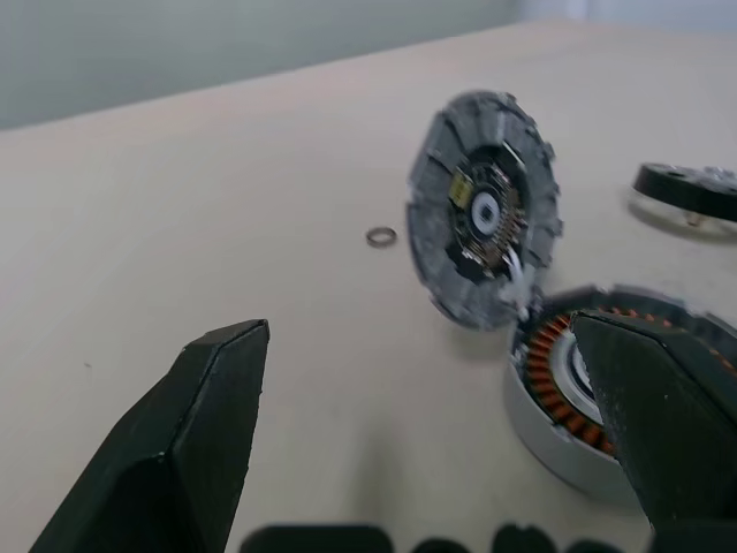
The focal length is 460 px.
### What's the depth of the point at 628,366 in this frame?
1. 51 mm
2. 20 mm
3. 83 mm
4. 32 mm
3

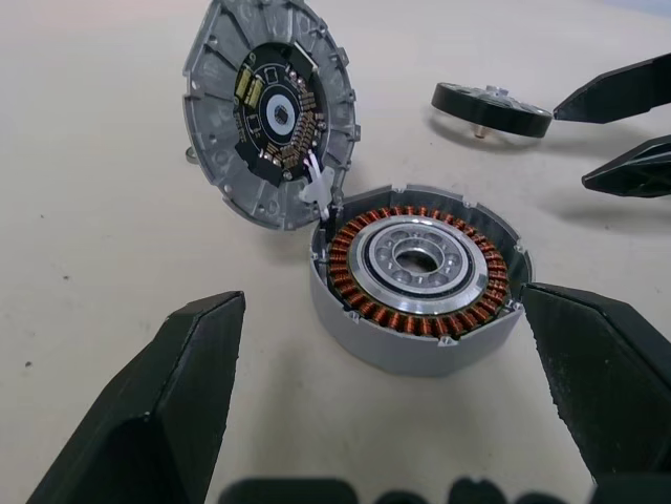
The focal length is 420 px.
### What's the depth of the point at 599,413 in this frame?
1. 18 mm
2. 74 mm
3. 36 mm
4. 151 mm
2

